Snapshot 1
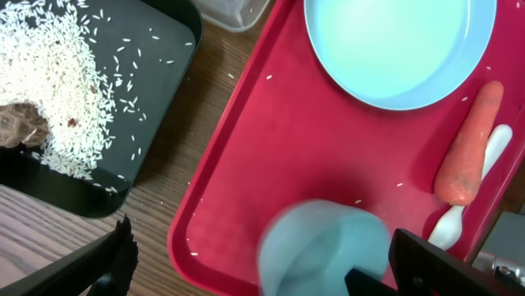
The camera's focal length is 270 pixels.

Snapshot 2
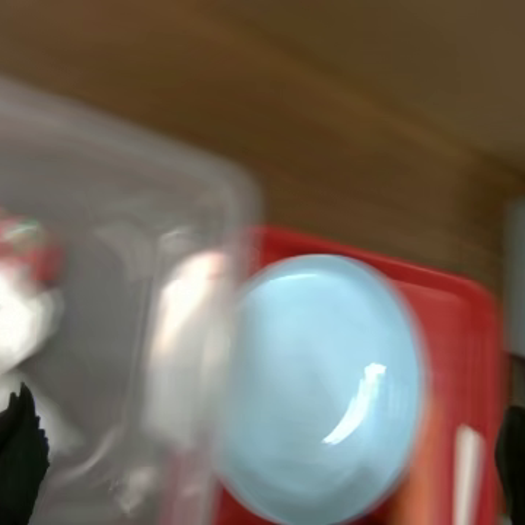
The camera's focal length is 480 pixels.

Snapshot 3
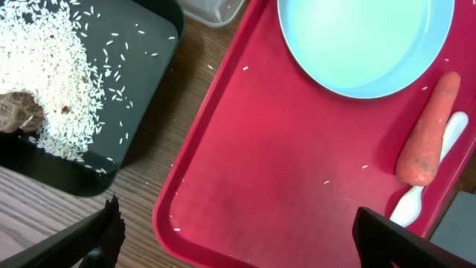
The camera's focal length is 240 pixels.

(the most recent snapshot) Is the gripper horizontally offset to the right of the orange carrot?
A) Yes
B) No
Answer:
B
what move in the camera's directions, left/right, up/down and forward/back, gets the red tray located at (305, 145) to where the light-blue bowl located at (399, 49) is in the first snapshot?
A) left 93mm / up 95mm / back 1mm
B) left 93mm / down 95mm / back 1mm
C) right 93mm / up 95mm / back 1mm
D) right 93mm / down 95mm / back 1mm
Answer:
C
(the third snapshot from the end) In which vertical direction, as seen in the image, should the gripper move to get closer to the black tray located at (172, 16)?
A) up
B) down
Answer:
A
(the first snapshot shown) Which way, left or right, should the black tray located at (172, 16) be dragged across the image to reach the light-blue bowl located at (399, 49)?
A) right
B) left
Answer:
A
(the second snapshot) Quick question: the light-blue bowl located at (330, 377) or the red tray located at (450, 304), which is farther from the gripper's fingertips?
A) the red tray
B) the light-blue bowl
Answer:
A
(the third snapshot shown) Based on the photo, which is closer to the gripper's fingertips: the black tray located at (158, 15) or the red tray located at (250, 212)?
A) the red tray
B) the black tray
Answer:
A
